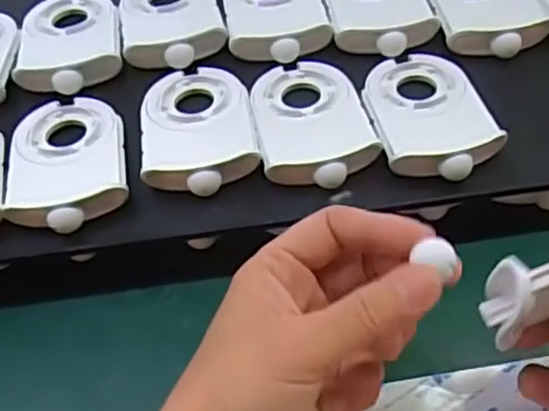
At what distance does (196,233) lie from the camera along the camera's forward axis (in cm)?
36.3

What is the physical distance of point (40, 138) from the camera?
15.17 inches

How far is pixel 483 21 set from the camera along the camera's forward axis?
0.401 meters

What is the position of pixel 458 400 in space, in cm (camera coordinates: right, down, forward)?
(8.3, 8.8, 31.9)

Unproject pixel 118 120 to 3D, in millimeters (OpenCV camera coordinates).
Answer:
(-84, -46, 389)

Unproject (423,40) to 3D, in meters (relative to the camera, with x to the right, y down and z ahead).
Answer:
(0.085, -0.094, 0.405)

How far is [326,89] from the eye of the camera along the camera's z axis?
1.278 feet

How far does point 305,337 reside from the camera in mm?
242

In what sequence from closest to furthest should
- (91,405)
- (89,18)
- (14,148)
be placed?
(91,405)
(14,148)
(89,18)

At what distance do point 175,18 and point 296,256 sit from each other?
0.212m

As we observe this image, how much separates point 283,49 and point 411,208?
0.117m

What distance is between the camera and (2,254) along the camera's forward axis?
0.356 metres

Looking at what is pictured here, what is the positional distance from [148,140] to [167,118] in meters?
0.017

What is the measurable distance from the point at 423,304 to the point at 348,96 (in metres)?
0.167

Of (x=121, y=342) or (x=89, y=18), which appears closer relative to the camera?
(x=121, y=342)

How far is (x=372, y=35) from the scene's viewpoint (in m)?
0.401

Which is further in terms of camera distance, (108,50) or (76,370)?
(108,50)

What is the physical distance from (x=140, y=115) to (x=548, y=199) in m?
0.220

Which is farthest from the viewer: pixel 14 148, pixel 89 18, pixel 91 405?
pixel 89 18

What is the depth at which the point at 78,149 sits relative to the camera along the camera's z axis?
378 millimetres

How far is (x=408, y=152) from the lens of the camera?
0.349m

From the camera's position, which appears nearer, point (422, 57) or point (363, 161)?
point (363, 161)

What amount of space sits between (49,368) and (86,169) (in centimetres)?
9.9
